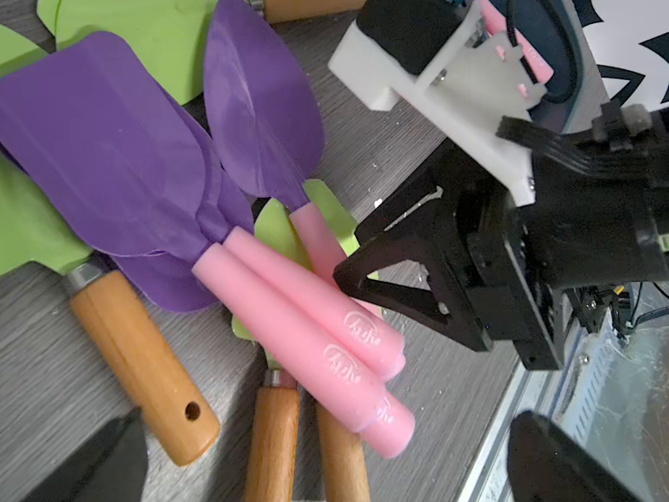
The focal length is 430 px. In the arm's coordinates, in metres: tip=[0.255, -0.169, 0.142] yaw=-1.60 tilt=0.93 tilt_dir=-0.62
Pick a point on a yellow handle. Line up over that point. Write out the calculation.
Yellow handle: pixel (110, 312)
Spot straight below the gripper: (175, 389)
Gap right in the image ≈ -0.026 m
Gap up in the image ≈ 0.027 m
Image right, in the arm's axes = (cos(yaw), sin(yaw)) = (cos(-1.60), sin(-1.60)) = (-0.029, -1.000)
Image up, in the arm's axes = (-sin(yaw), cos(yaw)) = (1.000, -0.029)
Move = gap right · image right + gap up · image up = -0.026 · (-0.029, -1.000) + 0.027 · (1.000, -0.029) = (0.028, 0.025) m
New position = tip + move = (0.255, -0.169) + (0.028, 0.025) = (0.283, -0.144) m
Distance to move = √(0.028² + 0.025²) = 0.038 m
Lined up to begin with (within 0.02 m)? 0.038 ≥ 0.02, so no
